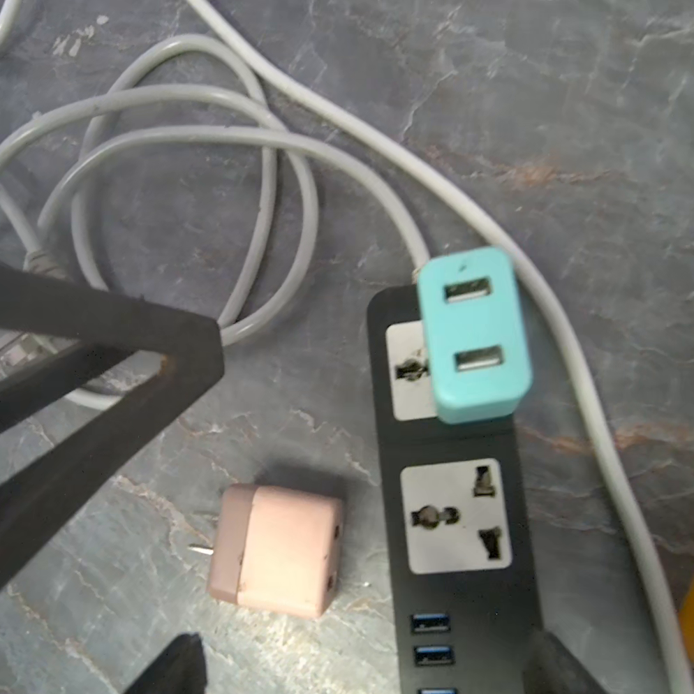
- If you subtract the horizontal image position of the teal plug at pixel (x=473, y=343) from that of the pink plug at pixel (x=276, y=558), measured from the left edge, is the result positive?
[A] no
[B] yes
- A
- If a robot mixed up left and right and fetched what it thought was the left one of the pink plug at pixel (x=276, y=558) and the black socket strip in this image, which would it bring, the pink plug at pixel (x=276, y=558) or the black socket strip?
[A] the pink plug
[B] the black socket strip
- B
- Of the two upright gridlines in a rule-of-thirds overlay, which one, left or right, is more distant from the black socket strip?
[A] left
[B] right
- A
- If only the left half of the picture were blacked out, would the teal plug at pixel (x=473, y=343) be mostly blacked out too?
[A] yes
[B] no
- B
